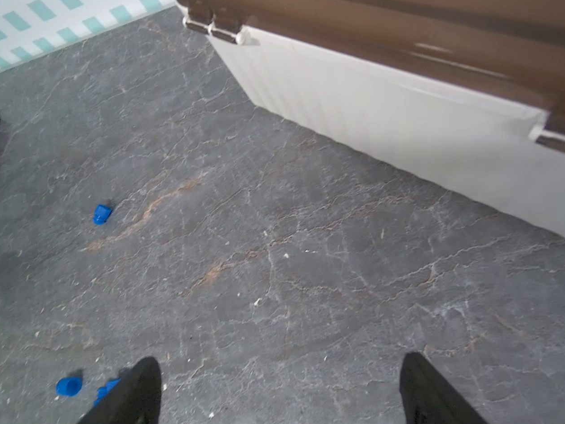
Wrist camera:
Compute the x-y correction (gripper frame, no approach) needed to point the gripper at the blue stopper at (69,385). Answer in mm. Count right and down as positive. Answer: -210, 195
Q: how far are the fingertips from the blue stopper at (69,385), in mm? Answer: 316
